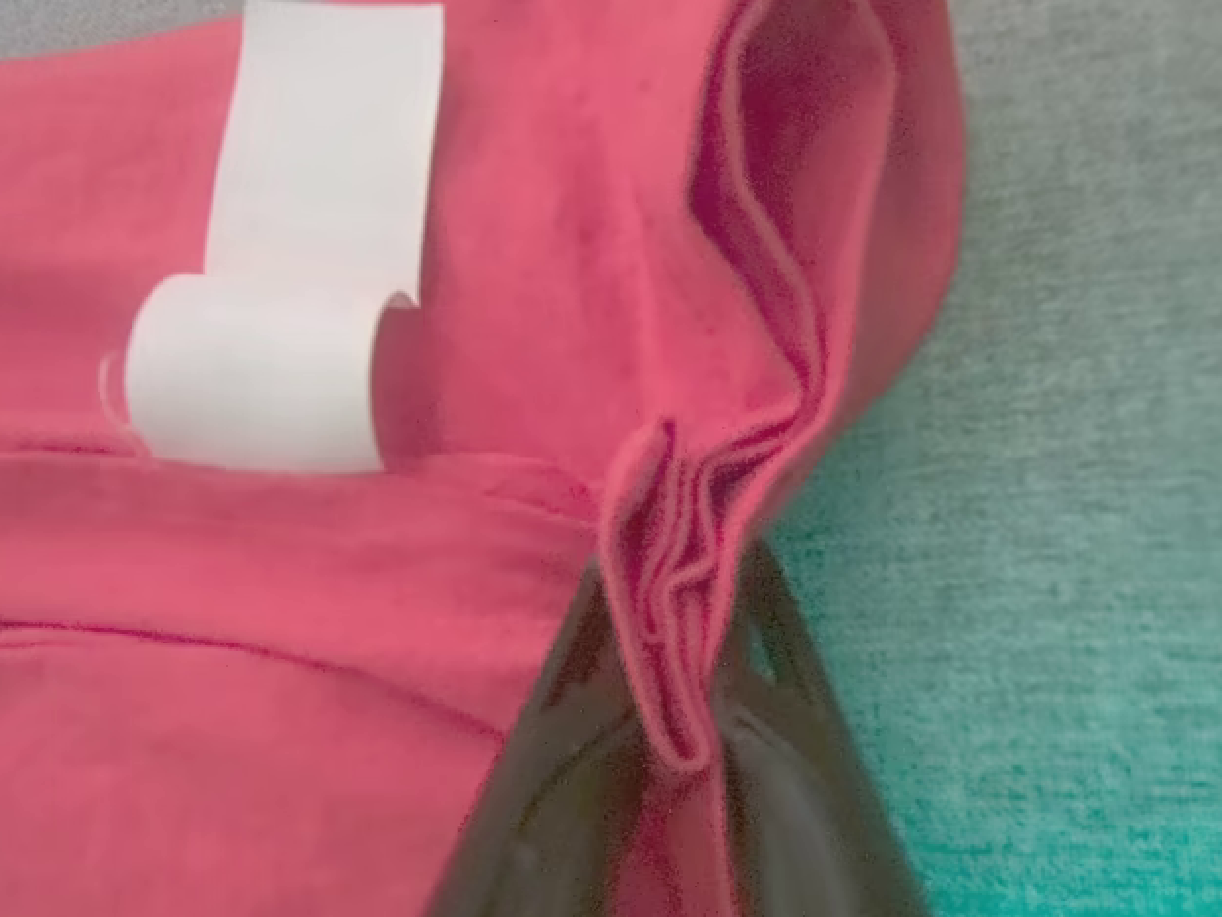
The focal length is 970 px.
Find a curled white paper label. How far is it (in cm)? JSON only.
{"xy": [250, 345], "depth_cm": 10.6}
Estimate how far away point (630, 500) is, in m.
0.090
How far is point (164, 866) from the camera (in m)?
0.104
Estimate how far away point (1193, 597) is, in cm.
8.8
